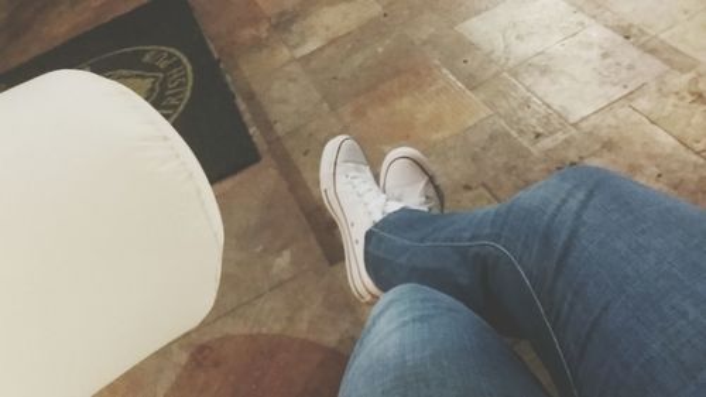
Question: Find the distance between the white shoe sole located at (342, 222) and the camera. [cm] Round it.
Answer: about 145 cm

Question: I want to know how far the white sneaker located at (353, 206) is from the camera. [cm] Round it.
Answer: about 143 cm

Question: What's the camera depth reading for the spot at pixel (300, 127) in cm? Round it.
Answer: about 166 cm

